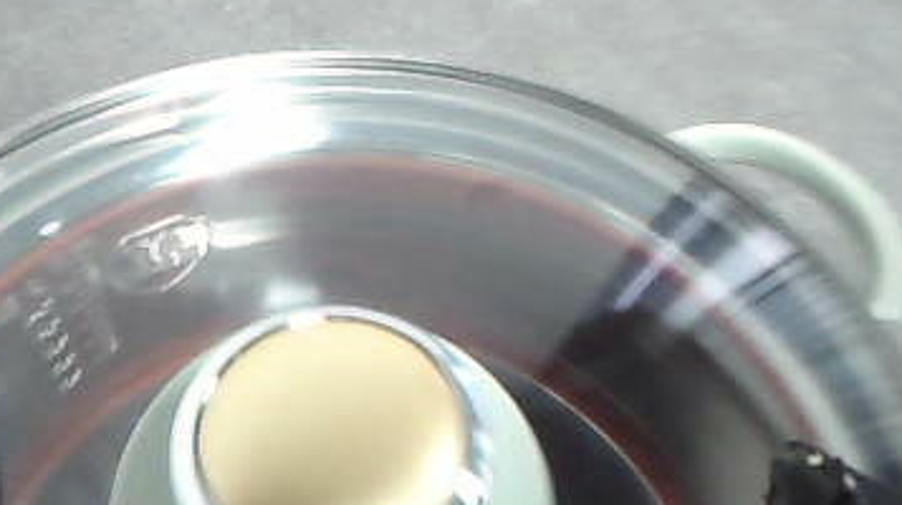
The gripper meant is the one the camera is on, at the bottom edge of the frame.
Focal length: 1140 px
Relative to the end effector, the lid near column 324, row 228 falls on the left.
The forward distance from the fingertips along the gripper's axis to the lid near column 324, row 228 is 15 centimeters.
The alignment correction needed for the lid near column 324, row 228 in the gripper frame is 2 centimeters to the left and 2 centimeters down.
